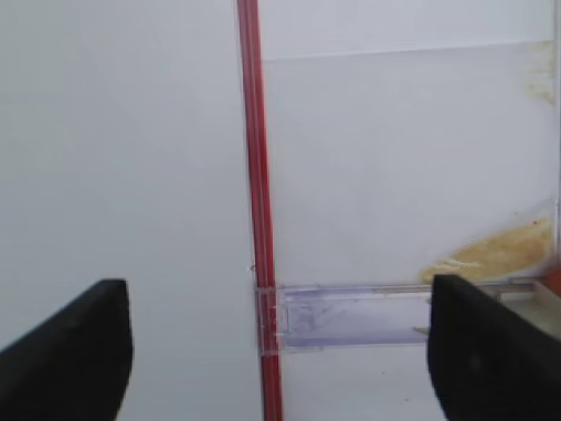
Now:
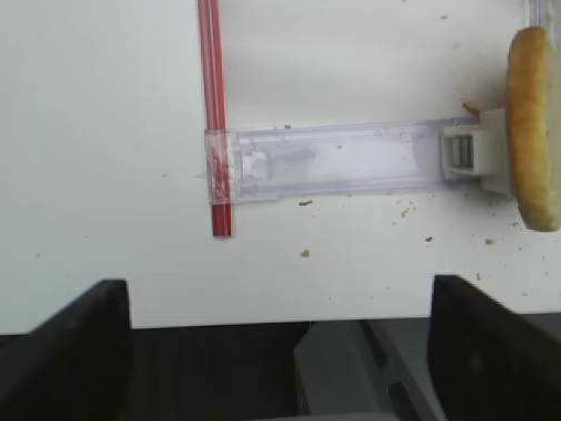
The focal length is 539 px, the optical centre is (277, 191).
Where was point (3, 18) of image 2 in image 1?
hidden
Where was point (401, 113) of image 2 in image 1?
out of view
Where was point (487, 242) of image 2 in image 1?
out of view
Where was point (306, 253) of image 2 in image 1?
out of view
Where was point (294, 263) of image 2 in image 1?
out of view
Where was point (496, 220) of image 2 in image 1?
out of view
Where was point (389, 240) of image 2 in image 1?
out of view
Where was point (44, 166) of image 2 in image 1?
out of view
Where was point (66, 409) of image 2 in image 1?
on the gripper
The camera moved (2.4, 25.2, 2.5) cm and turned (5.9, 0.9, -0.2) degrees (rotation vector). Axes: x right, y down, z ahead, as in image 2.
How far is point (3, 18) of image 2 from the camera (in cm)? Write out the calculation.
Match in image 1: hidden, so can't triangulate
Depth ≈ 28.4 cm
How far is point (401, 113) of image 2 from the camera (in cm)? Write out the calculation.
Match in image 1: out of view, so can't triangulate
Depth ≈ 28.3 cm
